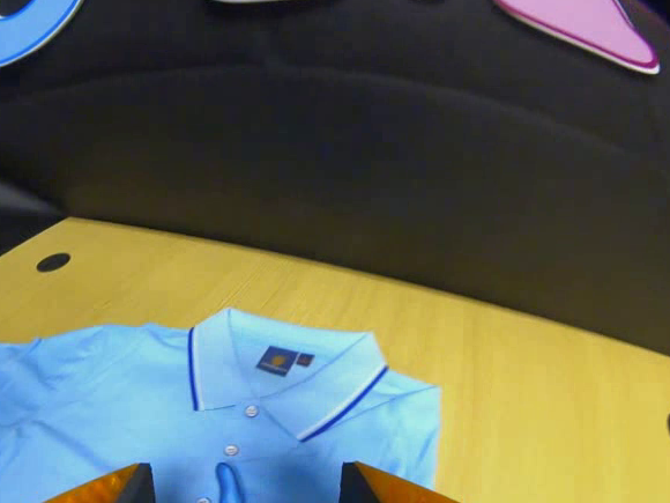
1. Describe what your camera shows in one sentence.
A light blue polo shirt with dark blue trim on its collar lies on a light wooden table, with a black surface behind it and the orange-and-black tips of my gripper at the bottom edge.
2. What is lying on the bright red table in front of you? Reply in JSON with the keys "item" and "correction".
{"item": "a collared shirt", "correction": "the table is not red; it has a light yellowish wood look"}
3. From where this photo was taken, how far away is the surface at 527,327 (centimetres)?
39 cm
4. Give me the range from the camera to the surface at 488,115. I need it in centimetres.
26 cm
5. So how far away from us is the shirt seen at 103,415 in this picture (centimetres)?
22 cm
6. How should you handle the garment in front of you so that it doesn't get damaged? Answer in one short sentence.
Pinch the fabric gently and lift it slowly, without tugging on the buttons or collar.
